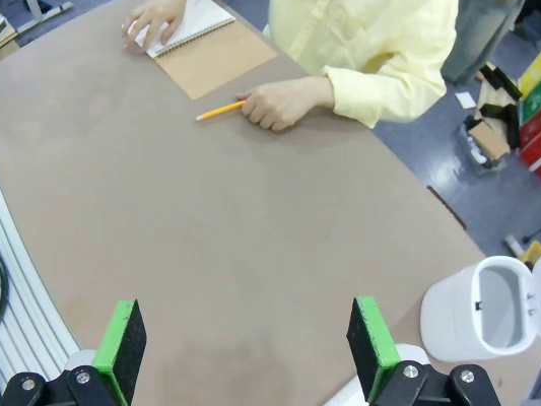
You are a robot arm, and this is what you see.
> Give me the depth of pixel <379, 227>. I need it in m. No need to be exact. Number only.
0.58
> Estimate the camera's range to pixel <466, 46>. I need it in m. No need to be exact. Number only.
1.76
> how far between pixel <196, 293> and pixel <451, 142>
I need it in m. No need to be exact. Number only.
1.85
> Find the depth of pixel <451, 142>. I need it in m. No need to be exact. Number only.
1.89
